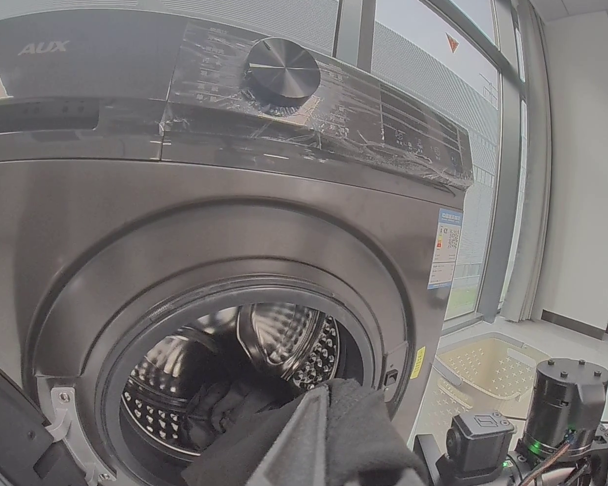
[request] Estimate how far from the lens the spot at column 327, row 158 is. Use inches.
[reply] around 8.5 in
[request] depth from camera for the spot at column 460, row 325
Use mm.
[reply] around 1494 mm
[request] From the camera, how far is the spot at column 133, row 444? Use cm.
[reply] around 20.1 cm
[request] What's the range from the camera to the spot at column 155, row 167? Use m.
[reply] around 0.162 m
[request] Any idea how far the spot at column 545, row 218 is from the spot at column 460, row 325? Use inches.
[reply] around 43.5 in
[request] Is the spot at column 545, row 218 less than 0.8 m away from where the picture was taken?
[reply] no
